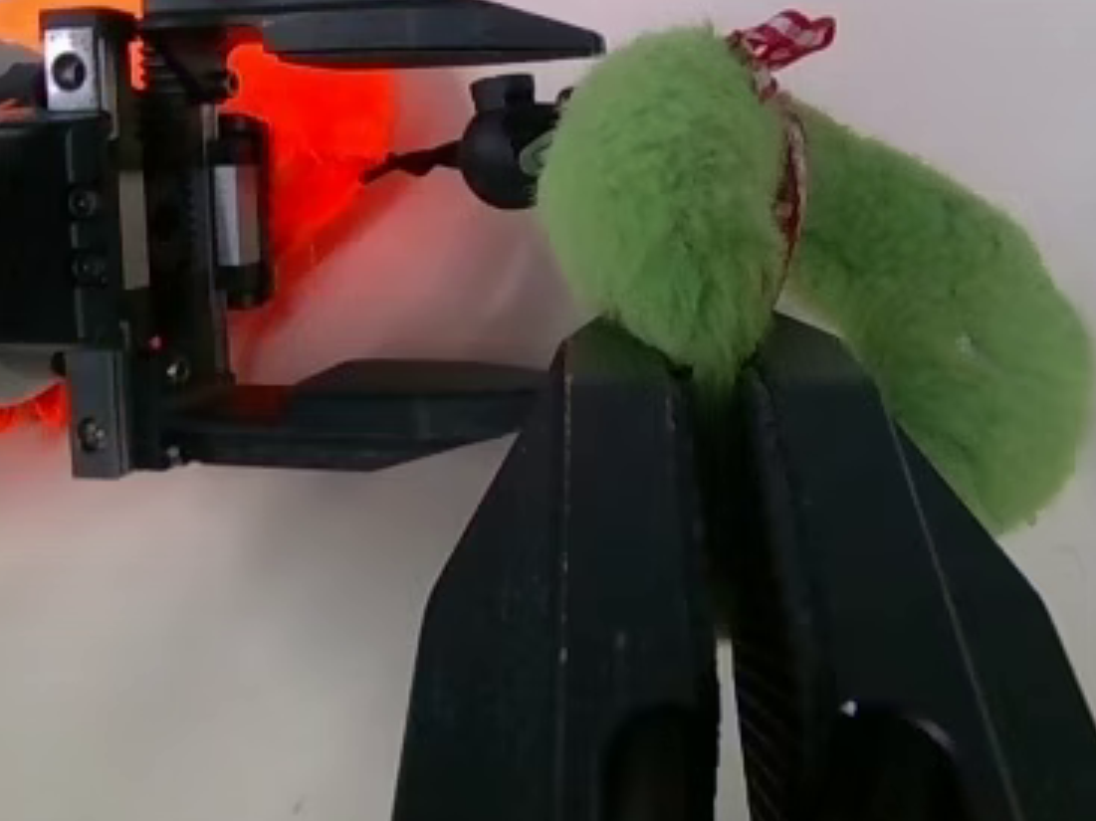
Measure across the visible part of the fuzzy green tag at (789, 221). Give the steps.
Physical span ≈ 5.6 cm
Endpoints: (578, 84), (1089, 417)
Span in pixels = √((1089 - 578)² + (417 - 84)²) = 610 px
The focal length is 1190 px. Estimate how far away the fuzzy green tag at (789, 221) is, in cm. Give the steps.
Distance from the camera = focal length × physical span / span in pixels = 1190 × 5.6 / 610 = 10.9 cm
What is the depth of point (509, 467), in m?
0.07
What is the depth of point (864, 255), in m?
0.11
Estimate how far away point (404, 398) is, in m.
0.19
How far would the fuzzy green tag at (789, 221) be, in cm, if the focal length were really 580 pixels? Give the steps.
Distance from the camera = focal length × physical span / span in pixels = 580 × 5.6 / 610 = 5.3 cm
